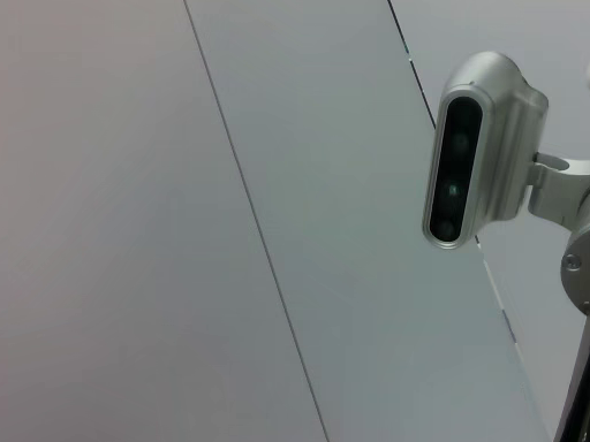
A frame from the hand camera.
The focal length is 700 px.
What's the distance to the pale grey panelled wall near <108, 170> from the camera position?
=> 0.518 m, roughly.
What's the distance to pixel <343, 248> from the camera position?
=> 0.681 m, roughly.
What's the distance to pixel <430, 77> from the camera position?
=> 0.868 m, roughly.
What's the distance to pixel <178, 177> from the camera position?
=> 0.561 m, roughly.
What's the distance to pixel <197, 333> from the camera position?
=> 0.523 m, roughly.
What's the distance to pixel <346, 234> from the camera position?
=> 0.690 m, roughly.
